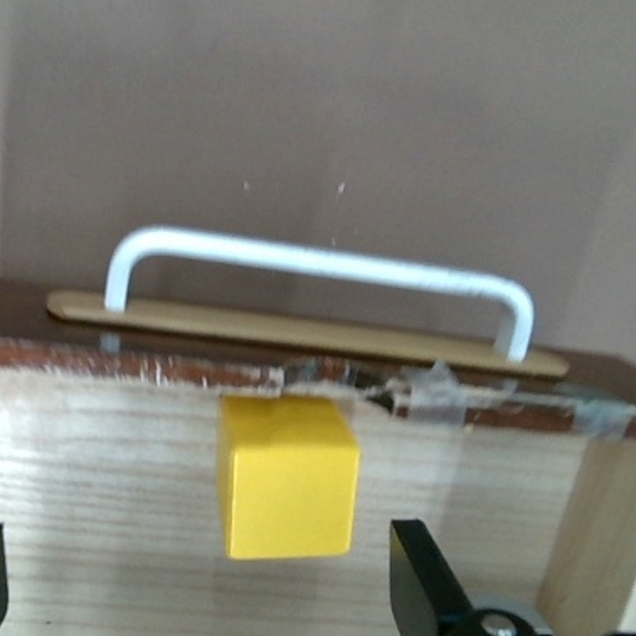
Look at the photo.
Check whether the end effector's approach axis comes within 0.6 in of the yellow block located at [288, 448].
No.
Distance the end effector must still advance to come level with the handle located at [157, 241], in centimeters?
7.2
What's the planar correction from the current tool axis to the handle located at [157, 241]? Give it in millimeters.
18 to the left / 71 up
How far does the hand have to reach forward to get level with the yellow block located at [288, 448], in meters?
0.066
